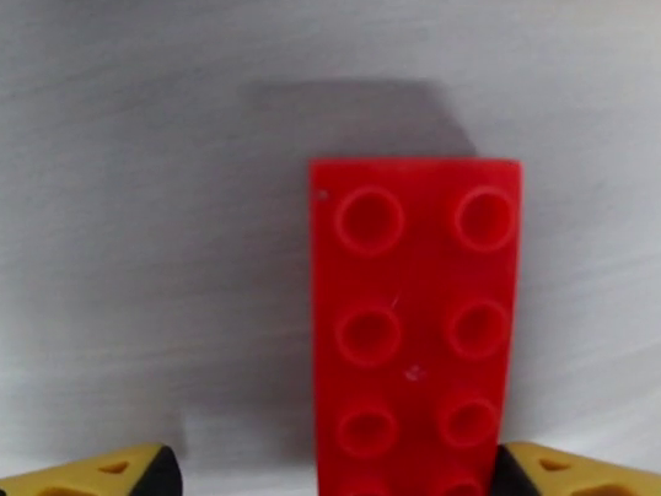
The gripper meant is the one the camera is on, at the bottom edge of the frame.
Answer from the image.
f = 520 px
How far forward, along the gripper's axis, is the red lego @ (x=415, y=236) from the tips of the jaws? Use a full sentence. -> The red lego @ (x=415, y=236) lies ahead of the gripper tips, along the gripper axis, by 0.6 cm.
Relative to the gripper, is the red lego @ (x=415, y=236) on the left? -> no
